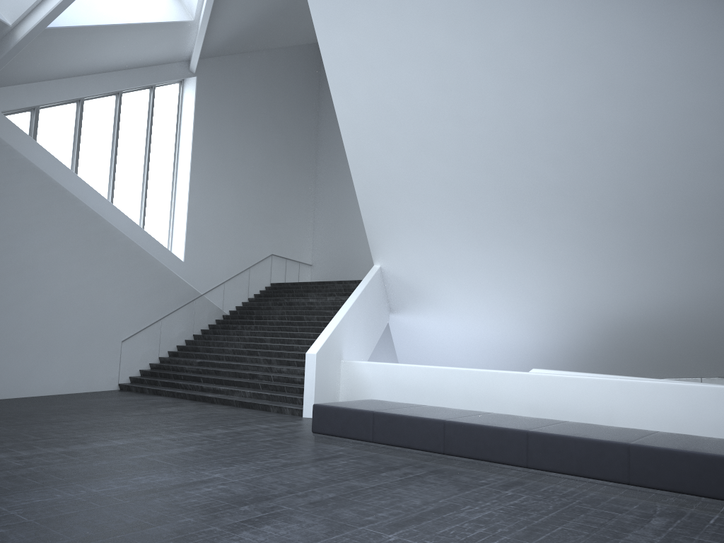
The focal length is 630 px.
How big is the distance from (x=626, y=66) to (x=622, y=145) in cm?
146

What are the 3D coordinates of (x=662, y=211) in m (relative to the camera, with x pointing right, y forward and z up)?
(5.27, 10.98, 1.06)

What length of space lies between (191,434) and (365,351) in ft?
24.2

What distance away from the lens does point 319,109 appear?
2777cm

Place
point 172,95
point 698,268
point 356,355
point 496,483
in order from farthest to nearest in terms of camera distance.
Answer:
point 172,95
point 356,355
point 698,268
point 496,483

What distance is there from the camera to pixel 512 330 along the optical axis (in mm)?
16504

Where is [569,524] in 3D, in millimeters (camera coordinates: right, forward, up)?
(1854, 5602, -2264)

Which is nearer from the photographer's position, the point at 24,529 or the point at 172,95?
the point at 24,529

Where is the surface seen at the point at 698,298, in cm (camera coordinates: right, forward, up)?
(641, 1193, -50)

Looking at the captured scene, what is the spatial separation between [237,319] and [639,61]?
14653 millimetres

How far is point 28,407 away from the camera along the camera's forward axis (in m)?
12.2

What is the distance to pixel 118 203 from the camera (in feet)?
57.0

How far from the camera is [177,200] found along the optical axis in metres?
19.4

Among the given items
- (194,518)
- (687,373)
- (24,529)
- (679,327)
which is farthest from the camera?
(687,373)

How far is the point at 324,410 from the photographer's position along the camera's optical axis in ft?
30.9

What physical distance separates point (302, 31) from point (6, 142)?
13785 mm

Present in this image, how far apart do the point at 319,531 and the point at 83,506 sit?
2180 millimetres

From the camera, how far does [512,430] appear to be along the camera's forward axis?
7591mm

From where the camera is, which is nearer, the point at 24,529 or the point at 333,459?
the point at 24,529

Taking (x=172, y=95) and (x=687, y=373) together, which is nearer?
(x=687, y=373)

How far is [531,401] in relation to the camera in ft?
37.3

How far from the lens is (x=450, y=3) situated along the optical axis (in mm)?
10500

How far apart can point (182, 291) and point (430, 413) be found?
12.1 metres
